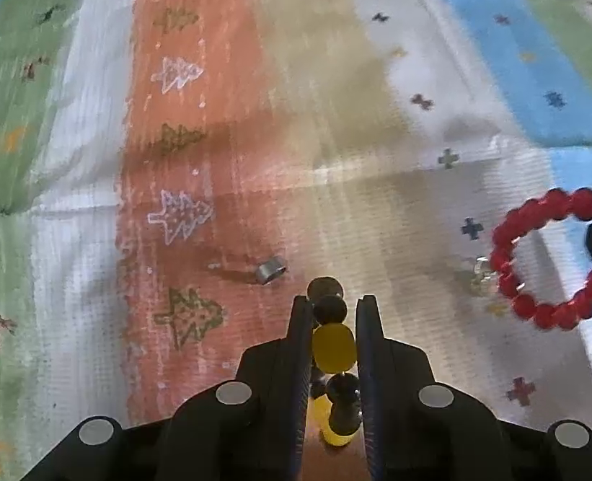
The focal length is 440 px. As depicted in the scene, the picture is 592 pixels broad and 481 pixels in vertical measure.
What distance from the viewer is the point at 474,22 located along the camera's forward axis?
38.4 centimetres

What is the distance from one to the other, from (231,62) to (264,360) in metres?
0.31

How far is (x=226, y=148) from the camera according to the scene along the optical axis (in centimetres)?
30.7

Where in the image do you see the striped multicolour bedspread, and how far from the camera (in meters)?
[196,32], 0.356 meters

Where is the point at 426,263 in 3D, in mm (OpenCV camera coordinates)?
(84, 16, 278)

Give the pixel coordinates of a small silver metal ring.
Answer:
[268, 270]

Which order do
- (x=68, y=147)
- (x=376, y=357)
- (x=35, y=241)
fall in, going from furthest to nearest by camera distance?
(x=68, y=147) → (x=35, y=241) → (x=376, y=357)

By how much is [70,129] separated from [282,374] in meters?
0.30

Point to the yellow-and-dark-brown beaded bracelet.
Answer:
(332,347)

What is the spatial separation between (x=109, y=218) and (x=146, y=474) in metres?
0.24

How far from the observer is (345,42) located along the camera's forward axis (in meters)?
0.36

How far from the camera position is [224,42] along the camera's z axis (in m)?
0.35

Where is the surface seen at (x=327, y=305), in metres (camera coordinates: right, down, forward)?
(0.008, 0.018, 0.119)

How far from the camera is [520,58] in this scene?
0.37 m

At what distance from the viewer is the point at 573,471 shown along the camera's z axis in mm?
53

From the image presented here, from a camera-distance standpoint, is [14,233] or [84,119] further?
[84,119]

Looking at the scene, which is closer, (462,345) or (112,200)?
(462,345)

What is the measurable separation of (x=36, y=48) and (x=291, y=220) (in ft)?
1.00

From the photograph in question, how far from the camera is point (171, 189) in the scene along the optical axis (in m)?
0.29

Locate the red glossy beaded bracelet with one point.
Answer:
(545, 262)

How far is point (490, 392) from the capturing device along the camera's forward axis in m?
0.24
